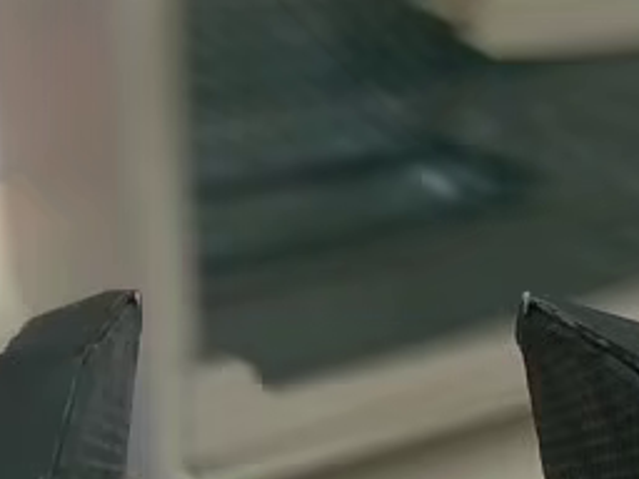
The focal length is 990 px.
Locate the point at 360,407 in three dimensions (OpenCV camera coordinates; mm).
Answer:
(12, 52, 304)

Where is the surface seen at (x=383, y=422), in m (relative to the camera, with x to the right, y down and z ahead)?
(0.020, 0.057, 0.307)

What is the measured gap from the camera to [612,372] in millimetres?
80

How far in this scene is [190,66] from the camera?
25.2cm

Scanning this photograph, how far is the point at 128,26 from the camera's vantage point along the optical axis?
0.24m

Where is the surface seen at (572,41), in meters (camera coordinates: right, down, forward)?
(0.067, -0.052, 0.266)

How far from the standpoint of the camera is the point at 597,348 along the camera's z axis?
0.08 m

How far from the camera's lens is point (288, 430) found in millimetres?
299

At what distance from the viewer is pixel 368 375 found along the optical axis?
0.30 m

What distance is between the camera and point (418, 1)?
27.1 cm

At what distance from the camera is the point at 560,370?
0.09 metres

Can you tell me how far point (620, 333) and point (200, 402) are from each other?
0.21 metres

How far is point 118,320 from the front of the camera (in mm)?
91
